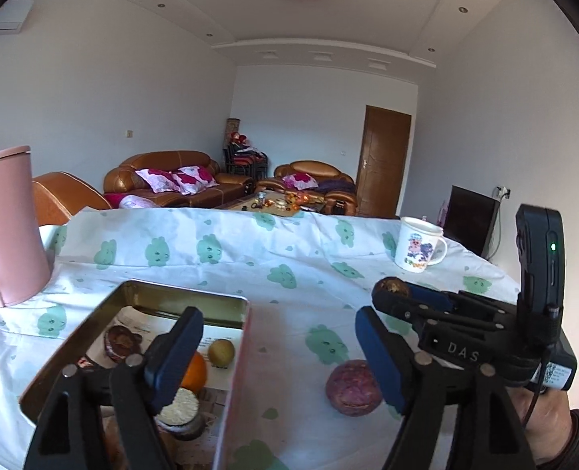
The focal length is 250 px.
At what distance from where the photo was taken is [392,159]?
13.424 feet

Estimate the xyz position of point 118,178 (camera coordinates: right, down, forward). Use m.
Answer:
(-1.747, -0.609, 2.024)

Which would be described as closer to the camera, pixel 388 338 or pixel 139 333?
pixel 388 338

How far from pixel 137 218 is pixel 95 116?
2471mm

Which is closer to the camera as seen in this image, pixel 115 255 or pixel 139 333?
pixel 139 333

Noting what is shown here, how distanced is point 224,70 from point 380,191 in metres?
3.722

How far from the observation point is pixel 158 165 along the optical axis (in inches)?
99.70

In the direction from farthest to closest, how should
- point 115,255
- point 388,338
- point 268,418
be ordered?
1. point 115,255
2. point 268,418
3. point 388,338

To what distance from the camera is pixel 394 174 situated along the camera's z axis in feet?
13.646

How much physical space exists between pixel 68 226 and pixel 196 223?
258 millimetres

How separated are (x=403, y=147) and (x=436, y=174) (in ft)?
4.605

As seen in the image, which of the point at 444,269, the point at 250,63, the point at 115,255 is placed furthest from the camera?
the point at 250,63

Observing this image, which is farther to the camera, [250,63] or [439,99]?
[250,63]

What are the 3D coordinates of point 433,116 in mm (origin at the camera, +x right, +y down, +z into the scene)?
(2174, -1794, 2897)

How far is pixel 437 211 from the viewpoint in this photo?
8.768 feet

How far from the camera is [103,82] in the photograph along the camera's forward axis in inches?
64.01

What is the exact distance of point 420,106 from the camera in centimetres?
344.9

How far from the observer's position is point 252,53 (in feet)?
11.405

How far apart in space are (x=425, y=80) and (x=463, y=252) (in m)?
4.312

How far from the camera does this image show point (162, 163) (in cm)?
261.1

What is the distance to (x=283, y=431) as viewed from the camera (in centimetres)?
14.3

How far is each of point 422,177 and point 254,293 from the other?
3.828 metres

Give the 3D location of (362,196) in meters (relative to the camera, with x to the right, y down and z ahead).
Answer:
(1.366, -0.719, 4.382)
